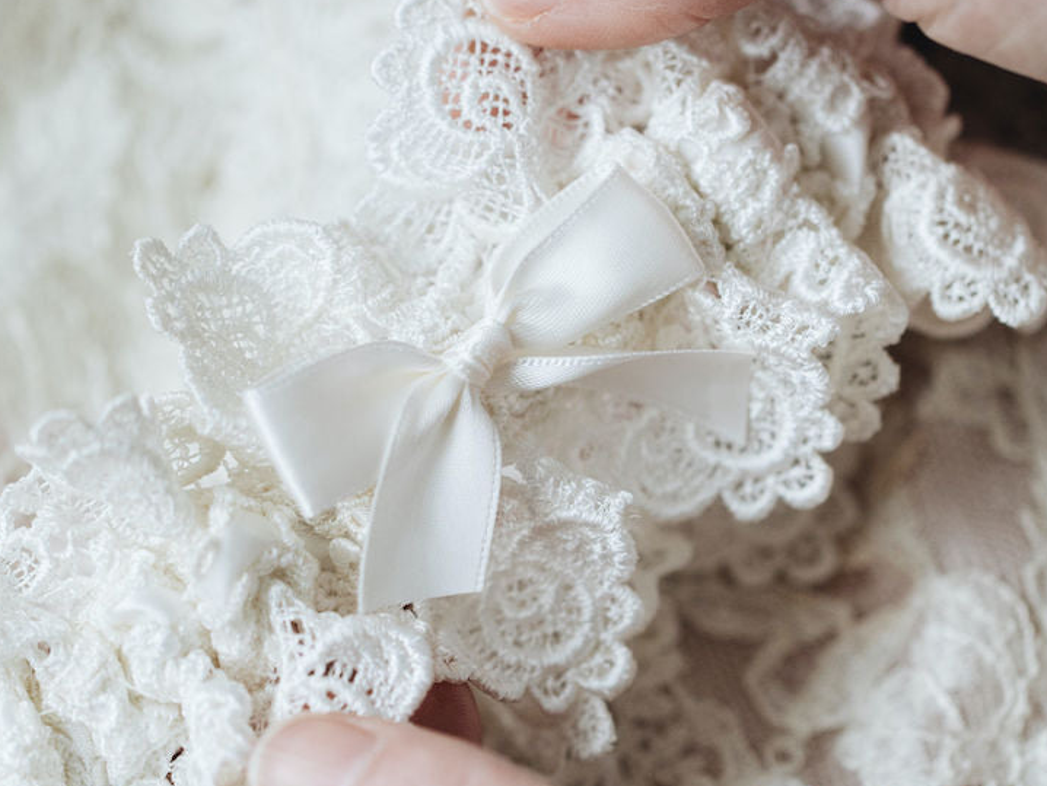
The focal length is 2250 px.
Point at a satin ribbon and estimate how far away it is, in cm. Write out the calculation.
Pixel: (448, 407)
Edges: (304, 512), (687, 241)
Size in pixels = sqrt((687 - 304)**2 + (512 - 241)**2) = 469 px
Real size ~ 5.4 cm
Distance = focal length * real size / size in pixels = 2250 * 5.4 / 469 = 25.9 cm
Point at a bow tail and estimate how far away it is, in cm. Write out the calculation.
Pixel: (432, 499)
Edges: (404, 604), (461, 381)
Size in pixels = sqrt((461 - 404)**2 + (604 - 381)**2) = 230 px
Real size ~ 2.6 cm
Distance = focal length * real size / size in pixels = 2250 * 2.6 / 230 = 25.4 cm
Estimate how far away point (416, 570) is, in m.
0.257
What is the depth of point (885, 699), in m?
0.301
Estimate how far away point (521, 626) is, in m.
0.267
